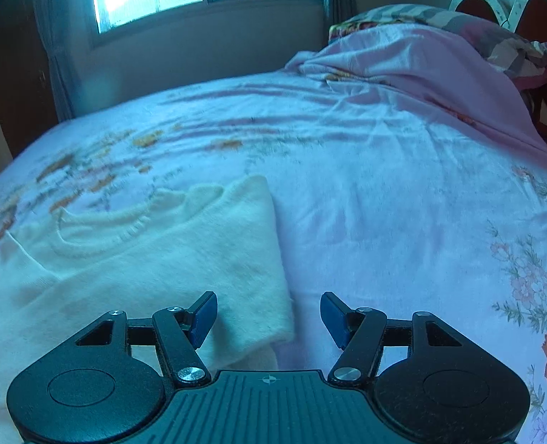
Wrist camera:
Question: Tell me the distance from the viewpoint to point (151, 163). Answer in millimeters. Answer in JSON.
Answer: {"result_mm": 364}

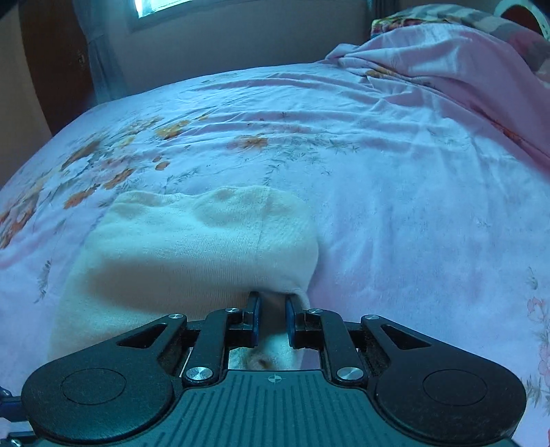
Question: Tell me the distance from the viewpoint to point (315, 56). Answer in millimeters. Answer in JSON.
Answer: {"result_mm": 1290}

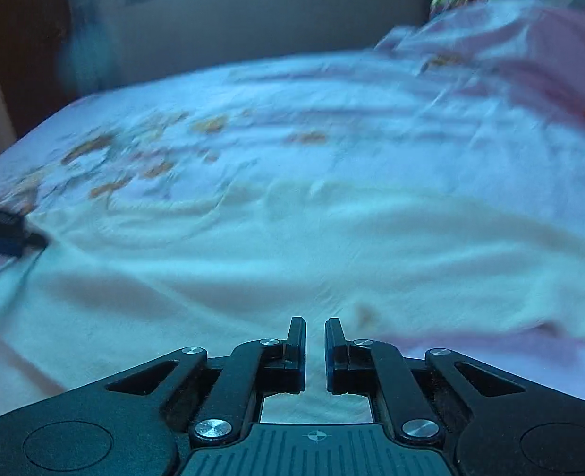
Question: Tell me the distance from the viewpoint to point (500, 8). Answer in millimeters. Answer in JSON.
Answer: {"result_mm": 502}

